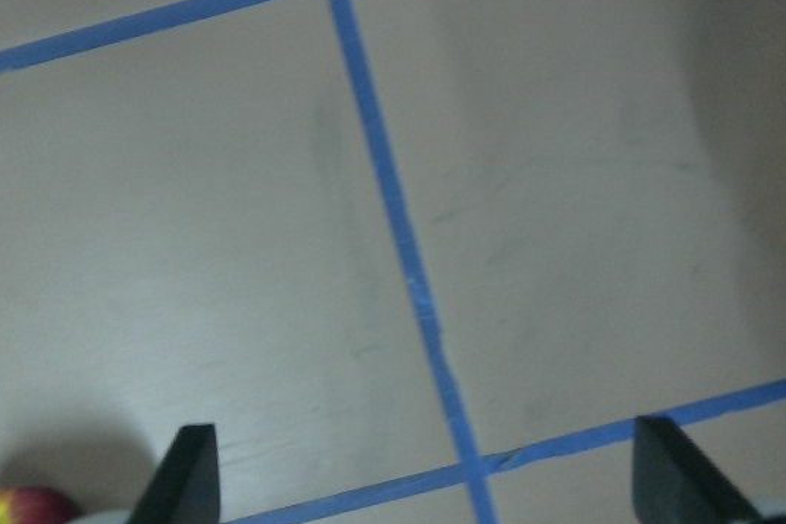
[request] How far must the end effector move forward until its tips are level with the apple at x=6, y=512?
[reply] Roughly 13.0 centimeters.
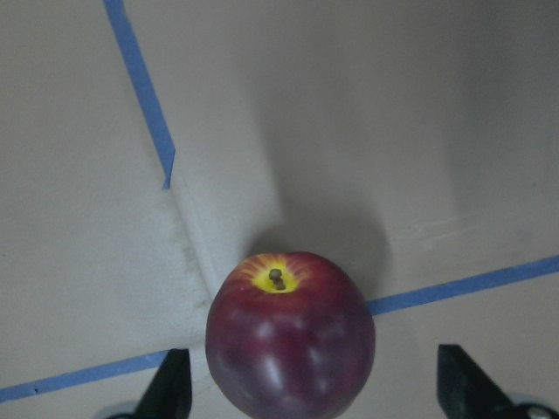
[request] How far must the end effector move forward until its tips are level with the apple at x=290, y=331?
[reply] Roughly 1.0 centimeters.
